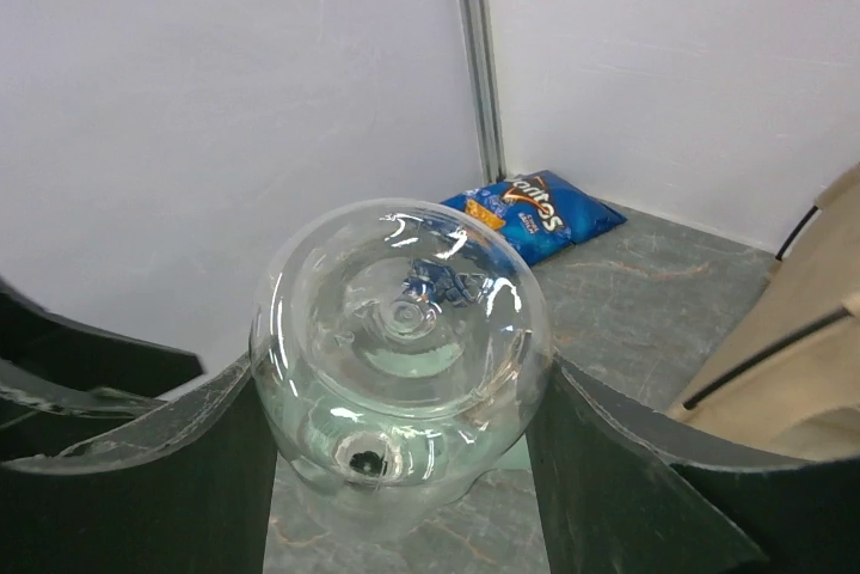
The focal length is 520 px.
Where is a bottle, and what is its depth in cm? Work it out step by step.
Position in the image: (401, 334)
Edge pixels: (267, 418), (541, 295)
Size in pixels = √((541 − 267)² + (418 − 295)²) = 300 px
Physical size ≈ 6.7 cm
Depth = focal length × physical size / size in pixels = 520 × 6.7 / 300 = 11.6 cm
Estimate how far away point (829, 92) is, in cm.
52.3
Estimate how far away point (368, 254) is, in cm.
12.1
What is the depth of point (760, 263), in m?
0.647
